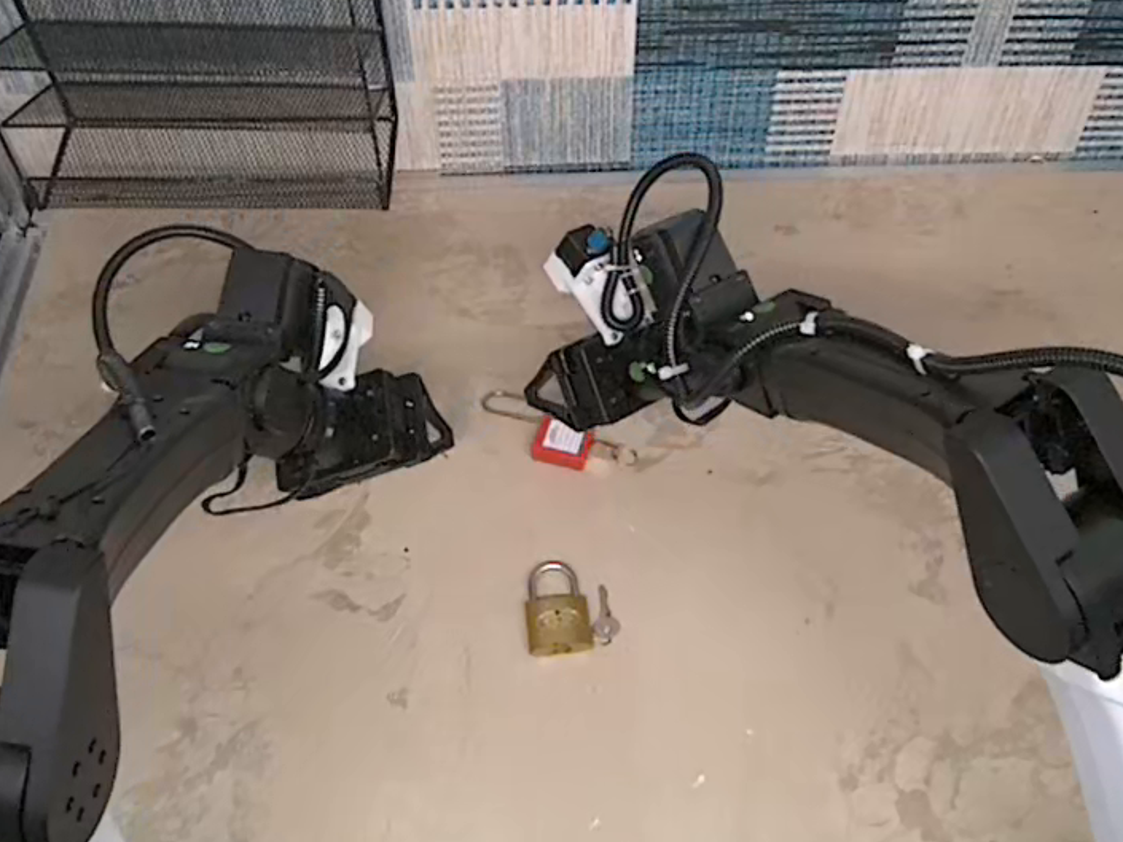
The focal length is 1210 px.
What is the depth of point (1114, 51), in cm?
118.4
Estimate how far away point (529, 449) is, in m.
1.014
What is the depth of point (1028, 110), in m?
1.241
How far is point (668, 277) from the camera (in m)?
0.847
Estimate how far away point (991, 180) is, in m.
1.262
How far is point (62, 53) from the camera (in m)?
1.127
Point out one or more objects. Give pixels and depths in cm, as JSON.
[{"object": "black wire mesh shelf rack", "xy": [144, 26], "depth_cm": 112.7}]
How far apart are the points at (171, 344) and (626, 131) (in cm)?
65.3
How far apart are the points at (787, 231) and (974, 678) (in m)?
0.467
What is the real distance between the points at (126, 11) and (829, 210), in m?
0.703
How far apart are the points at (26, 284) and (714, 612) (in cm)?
72.7
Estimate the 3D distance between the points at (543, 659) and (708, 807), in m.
0.157
